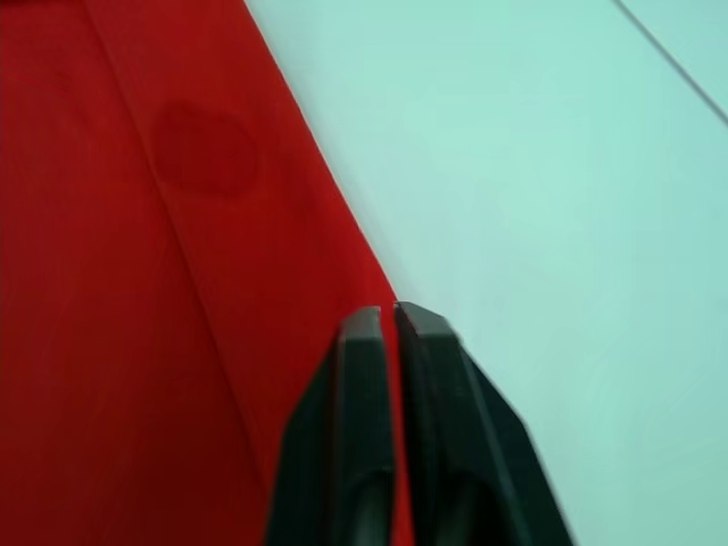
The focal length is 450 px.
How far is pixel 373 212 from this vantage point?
17.1 cm

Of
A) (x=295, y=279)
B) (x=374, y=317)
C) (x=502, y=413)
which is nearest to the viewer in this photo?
(x=502, y=413)

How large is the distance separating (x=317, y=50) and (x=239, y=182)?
0.244 ft

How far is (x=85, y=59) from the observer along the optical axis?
0.181 meters

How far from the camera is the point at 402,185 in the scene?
176 mm

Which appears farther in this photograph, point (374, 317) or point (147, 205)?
point (147, 205)

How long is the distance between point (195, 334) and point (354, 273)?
2.24 inches

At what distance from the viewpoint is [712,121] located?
20.1cm

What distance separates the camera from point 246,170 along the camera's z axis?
170mm

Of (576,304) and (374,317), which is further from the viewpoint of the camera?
(576,304)

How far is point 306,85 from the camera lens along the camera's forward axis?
0.189m

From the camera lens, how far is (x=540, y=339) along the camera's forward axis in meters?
0.158

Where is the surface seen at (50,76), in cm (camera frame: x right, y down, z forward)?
(-12.6, -7.7, 17.7)

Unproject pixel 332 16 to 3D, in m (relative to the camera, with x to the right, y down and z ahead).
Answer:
(-0.015, -0.116, 0.203)

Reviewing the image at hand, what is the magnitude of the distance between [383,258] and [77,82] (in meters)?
0.142

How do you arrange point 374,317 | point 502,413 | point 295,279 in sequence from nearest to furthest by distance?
point 502,413, point 374,317, point 295,279

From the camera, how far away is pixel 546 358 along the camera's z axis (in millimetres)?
155

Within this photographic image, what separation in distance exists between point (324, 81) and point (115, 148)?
88 mm

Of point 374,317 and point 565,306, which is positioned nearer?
point 374,317

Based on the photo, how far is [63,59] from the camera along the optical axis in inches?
7.09

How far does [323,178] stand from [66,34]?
12.5 centimetres

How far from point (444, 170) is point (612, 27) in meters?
0.122

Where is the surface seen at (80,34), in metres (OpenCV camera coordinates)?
(-0.120, -0.098, 0.185)
